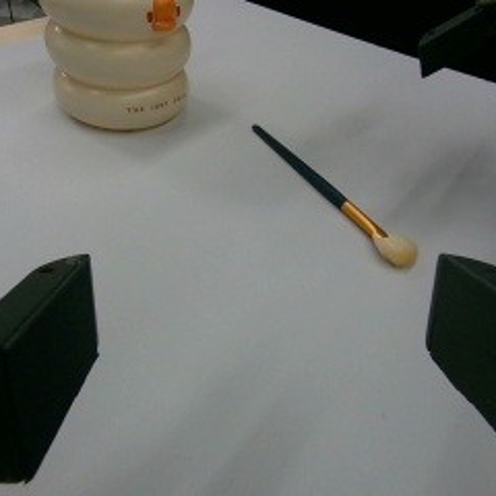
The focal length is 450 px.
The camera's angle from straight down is 46°.
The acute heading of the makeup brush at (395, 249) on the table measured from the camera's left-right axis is 36°.
